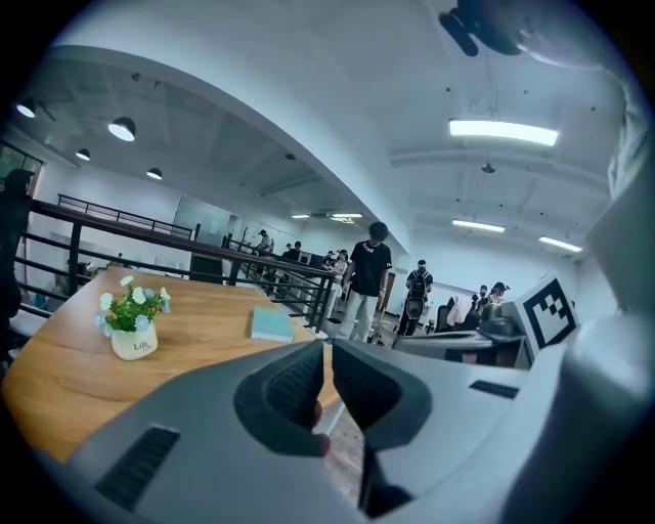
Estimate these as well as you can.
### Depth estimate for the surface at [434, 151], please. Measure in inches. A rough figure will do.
About 75 inches.

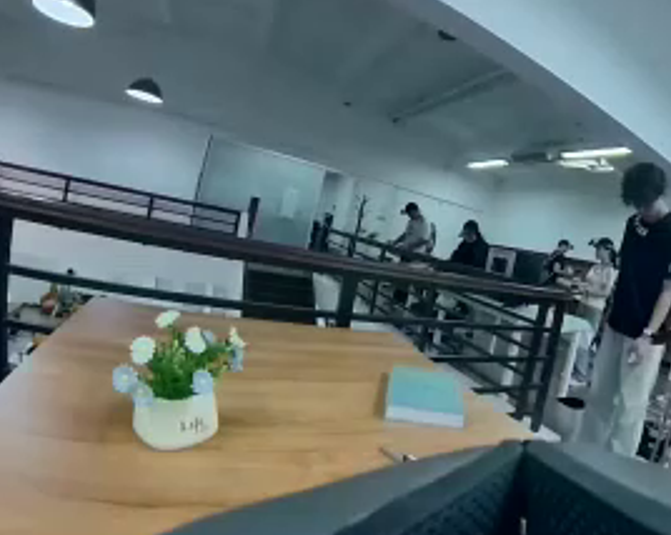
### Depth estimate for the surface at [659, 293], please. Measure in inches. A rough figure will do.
About 55 inches.

